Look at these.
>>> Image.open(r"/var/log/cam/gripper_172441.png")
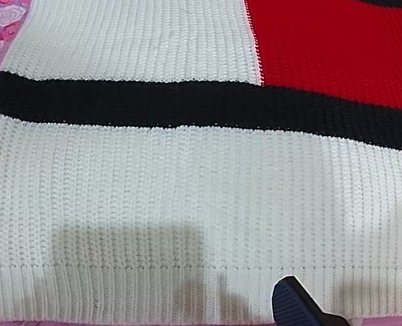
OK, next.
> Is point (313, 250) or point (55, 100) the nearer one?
Looks like point (313, 250).
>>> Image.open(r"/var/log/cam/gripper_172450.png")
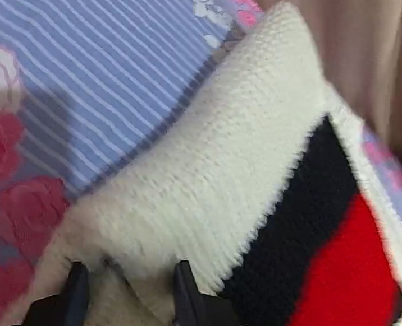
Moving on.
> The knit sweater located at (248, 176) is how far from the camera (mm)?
158 mm from the camera.
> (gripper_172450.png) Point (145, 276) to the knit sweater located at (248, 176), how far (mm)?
They're about 67 mm apart.
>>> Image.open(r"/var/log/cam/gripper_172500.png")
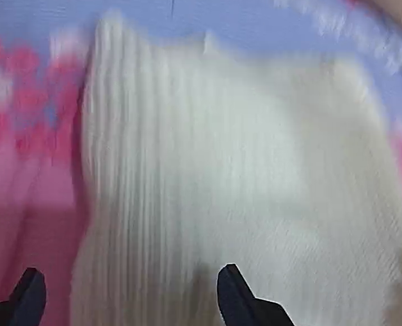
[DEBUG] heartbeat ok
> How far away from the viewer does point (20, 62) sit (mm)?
Looks like 222 mm.
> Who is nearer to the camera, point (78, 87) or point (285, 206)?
Pretty sure it's point (285, 206).
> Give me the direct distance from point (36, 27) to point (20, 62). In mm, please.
They're about 40 mm apart.
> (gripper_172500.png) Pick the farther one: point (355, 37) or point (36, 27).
point (355, 37)
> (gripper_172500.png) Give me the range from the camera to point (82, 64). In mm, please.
Estimated at 243 mm.
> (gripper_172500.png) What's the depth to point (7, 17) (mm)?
That's 232 mm.
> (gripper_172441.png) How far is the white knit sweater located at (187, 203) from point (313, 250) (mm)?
The distance is about 90 mm.
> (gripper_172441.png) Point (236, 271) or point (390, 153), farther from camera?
Farther: point (390, 153)
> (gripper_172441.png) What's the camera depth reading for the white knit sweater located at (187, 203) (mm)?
I'd estimate 223 mm.
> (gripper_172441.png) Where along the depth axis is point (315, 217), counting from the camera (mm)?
It's 226 mm away.
